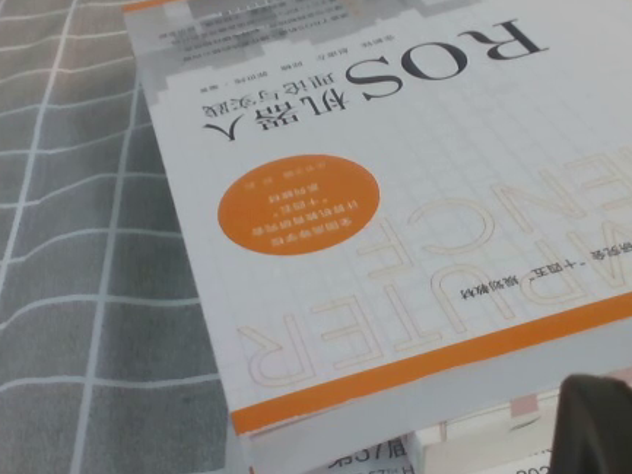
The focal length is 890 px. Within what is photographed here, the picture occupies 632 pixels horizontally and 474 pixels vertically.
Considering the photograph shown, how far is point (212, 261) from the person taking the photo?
25.3 centimetres

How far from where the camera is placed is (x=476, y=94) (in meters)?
0.296

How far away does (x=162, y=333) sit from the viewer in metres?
0.316

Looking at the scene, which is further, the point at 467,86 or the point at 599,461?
the point at 467,86

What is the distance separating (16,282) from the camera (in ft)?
1.162

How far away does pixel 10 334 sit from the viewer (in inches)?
12.91

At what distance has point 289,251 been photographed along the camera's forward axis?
25.0 cm

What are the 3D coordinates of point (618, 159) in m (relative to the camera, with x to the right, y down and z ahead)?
(0.086, -0.022, 0.256)

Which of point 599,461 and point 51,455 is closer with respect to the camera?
point 599,461

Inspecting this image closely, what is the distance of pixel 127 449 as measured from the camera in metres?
0.280

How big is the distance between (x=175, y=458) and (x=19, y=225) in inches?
6.13

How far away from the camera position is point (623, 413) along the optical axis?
10.2 cm

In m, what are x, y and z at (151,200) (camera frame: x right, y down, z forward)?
(-0.070, -0.016, 0.375)

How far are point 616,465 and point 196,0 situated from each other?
0.337 metres

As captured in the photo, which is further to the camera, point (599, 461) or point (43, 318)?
point (43, 318)

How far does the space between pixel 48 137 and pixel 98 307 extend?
132mm

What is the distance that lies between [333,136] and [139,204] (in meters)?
0.116

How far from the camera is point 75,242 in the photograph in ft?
1.186

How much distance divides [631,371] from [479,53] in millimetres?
135

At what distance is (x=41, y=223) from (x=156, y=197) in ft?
0.168

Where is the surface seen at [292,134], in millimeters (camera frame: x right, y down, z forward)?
(-8, -34, 296)
